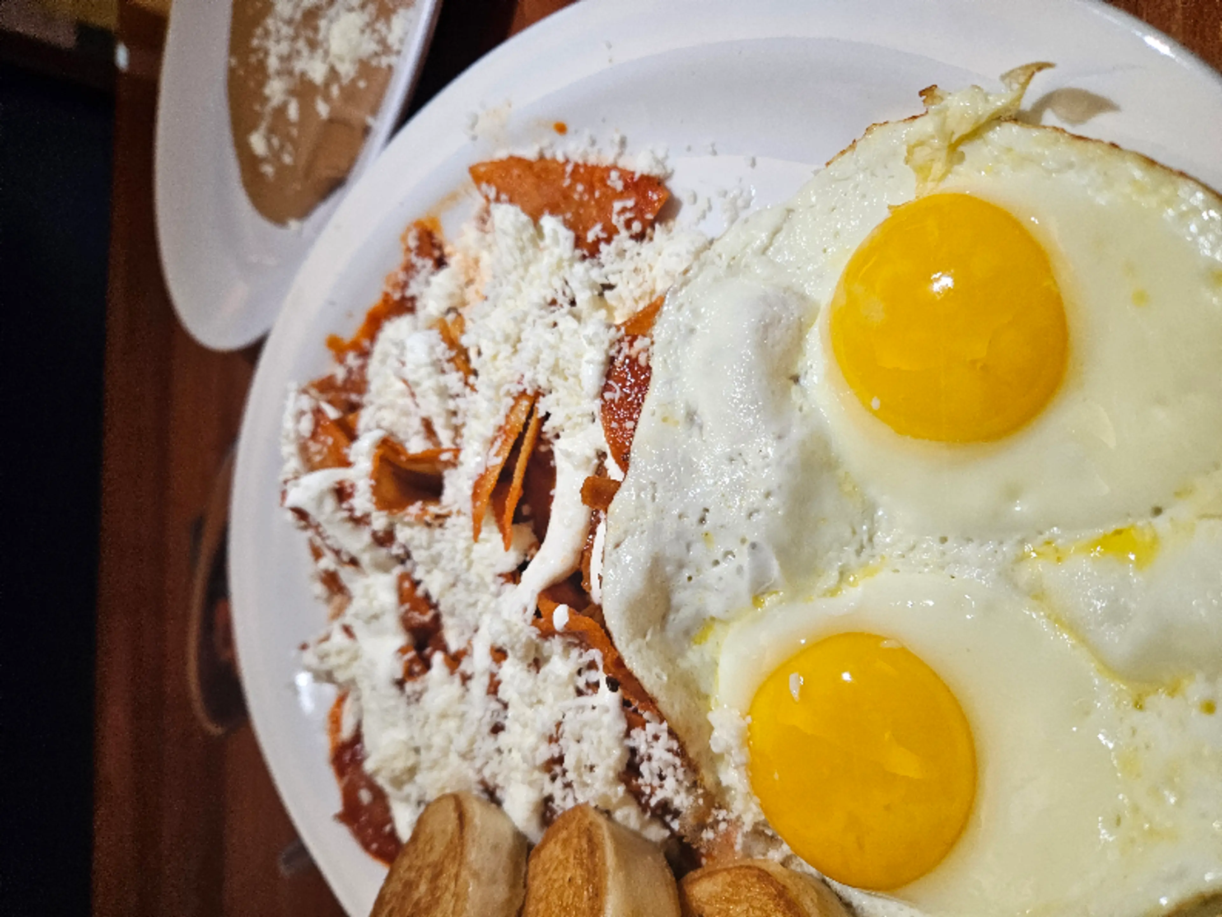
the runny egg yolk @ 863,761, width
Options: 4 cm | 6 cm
4 cm

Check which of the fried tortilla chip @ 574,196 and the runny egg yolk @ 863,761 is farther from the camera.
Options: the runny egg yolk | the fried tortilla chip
the fried tortilla chip

